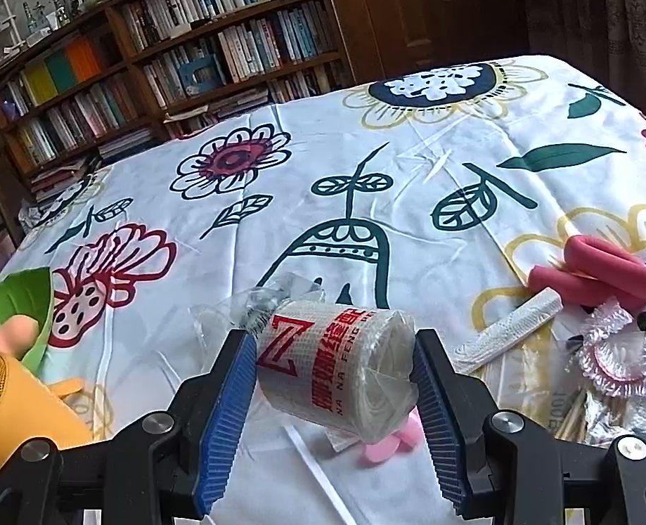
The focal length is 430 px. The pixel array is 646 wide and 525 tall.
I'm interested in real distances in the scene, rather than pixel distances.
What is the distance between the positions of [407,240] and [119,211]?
1.144ft

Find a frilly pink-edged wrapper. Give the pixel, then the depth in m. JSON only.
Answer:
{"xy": [625, 355], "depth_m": 0.160}

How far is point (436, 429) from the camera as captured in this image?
92 mm

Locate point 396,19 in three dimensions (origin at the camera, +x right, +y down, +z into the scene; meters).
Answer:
(0.295, -0.985, 1.546)

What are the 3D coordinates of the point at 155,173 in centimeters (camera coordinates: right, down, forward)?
(-21.3, -10.9, 51.2)

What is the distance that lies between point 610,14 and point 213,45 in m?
1.44

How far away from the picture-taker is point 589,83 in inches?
15.32

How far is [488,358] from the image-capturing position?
0.20m

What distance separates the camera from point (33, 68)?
1.47 metres

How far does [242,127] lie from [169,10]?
49.44 inches

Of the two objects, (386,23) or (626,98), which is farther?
(386,23)

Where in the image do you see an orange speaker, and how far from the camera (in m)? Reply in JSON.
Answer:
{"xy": [3, 411], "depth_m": 0.158}

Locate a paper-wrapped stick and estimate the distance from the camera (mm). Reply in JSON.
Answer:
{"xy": [509, 330], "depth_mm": 198}

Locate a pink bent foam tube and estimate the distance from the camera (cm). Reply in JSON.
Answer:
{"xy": [611, 277], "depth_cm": 18.8}

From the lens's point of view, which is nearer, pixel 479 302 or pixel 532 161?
pixel 479 302

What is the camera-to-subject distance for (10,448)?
15.6 cm

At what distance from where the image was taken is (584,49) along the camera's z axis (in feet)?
3.89

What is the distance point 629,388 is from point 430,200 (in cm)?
19.9

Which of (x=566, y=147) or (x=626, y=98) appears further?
(x=626, y=98)

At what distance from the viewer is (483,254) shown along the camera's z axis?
0.26m

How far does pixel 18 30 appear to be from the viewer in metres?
1.38

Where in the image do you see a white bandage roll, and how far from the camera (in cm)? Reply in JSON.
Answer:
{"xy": [337, 376], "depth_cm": 11.2}
